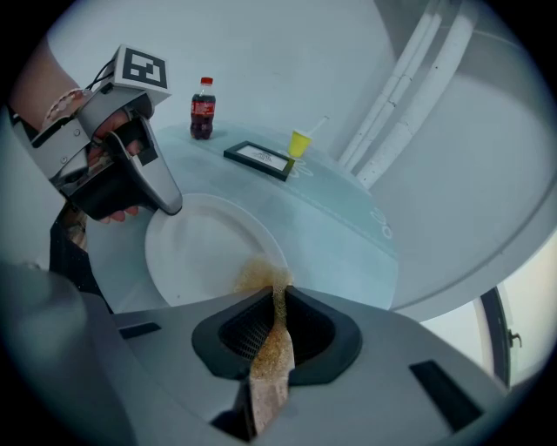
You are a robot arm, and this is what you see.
Prompt: Which is closer to where the photo was taken from, the point at 360,119 or the bottle located at 202,109?
a. the bottle located at 202,109 b. the point at 360,119
Response: a

Prompt: Which is closer to where the photo was taken from, the point at 264,150 or the white plate located at 204,248?
a. the white plate located at 204,248 b. the point at 264,150
Response: a

Prompt: Which is closer to where the photo was taken from, the point at 224,129 or the point at 184,214?
a. the point at 224,129 b. the point at 184,214
Response: b

Prompt: Which is closer to where the photo was taken from, the point at 316,276 or the point at 272,134?
a. the point at 272,134 b. the point at 316,276
Response: b

Prompt: How far is the point at 358,173 from where the picture was taken?
a. 180.9 centimetres b. 337.7 centimetres c. 97.0 centimetres d. 52.0 centimetres
Response: d

Prompt: Roughly how far is the point at 264,150 from the bottle located at 202,109 in the actual scene?
a. 11.6 centimetres b. 19.0 centimetres
Response: b

